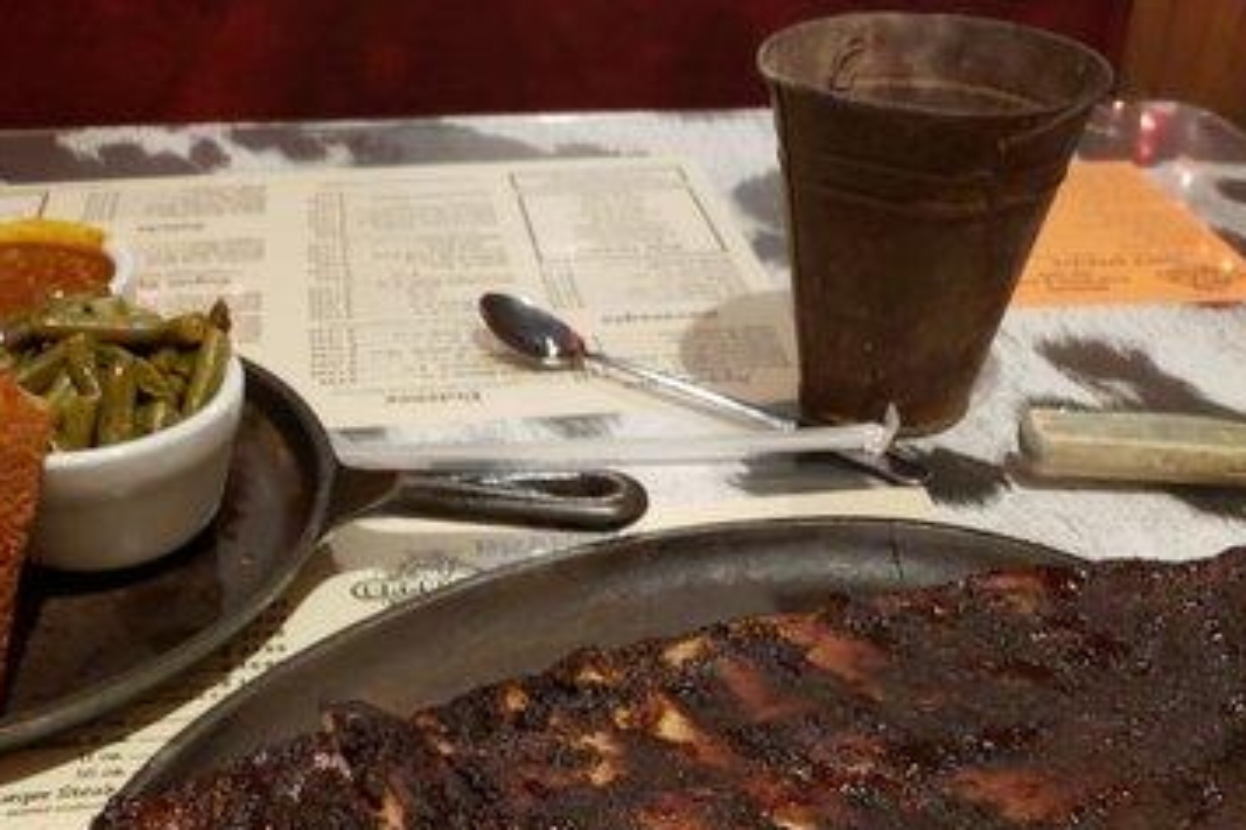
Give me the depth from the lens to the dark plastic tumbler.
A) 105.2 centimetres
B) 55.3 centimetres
B
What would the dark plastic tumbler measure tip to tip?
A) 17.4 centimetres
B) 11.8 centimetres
B
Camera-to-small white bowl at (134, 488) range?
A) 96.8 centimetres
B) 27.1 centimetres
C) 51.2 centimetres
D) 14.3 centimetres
C
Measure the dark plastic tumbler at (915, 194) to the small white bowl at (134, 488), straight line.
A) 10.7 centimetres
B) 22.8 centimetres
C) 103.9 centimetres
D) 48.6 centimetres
B
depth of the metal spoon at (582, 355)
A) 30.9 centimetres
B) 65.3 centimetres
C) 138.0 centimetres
B
